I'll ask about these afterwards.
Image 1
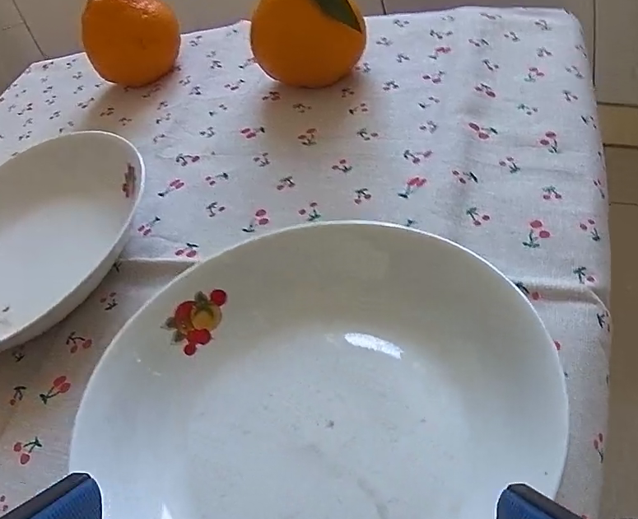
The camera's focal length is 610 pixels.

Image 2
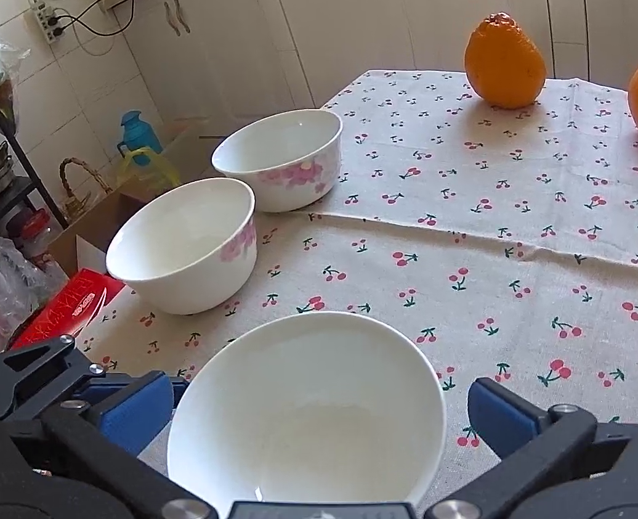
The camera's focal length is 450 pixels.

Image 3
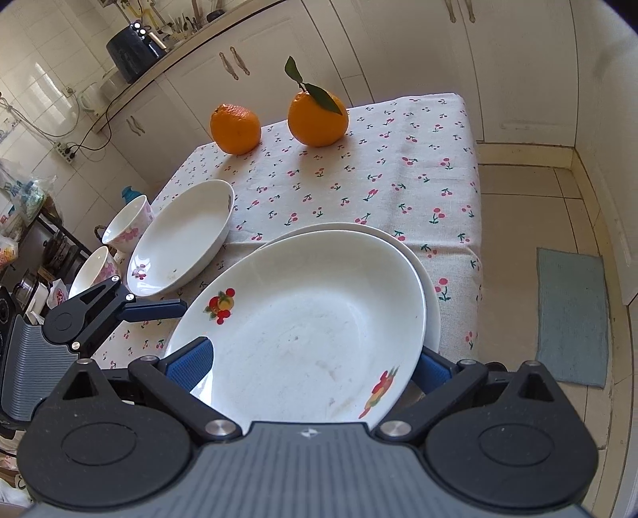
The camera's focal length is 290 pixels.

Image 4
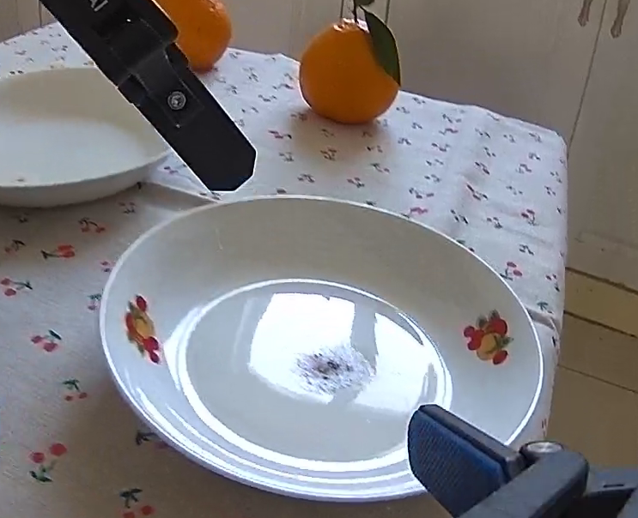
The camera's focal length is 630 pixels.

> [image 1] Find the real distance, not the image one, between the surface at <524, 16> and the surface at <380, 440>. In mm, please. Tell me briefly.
My estimate is 369 millimetres.
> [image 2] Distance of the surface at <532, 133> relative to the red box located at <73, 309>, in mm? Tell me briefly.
Close to 631 millimetres.
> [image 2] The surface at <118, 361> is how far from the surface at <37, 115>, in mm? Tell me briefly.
I'd say 1592 millimetres.
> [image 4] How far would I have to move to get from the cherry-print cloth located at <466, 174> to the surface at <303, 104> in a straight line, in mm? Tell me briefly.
~154 millimetres
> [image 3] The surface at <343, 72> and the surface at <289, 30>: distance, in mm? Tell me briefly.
~246 millimetres
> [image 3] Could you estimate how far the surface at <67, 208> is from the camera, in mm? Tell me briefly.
Around 1362 millimetres.
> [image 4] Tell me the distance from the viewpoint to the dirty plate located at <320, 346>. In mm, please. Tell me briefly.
Depth: 276 millimetres.
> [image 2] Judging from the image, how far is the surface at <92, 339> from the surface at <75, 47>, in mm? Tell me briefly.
I get 1654 millimetres.
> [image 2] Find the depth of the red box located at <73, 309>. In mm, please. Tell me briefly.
It's roughly 609 millimetres from the lens.
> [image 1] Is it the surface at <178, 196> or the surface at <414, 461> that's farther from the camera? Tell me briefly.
The surface at <178, 196>, I'd say.
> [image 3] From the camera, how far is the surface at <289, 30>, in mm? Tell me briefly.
750 millimetres from the camera.
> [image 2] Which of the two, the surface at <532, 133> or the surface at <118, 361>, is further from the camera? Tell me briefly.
I think the surface at <532, 133>.
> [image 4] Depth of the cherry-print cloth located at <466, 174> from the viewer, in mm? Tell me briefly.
Estimated at 452 millimetres.
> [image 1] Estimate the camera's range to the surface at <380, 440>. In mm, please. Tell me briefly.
I'd estimate 220 millimetres.
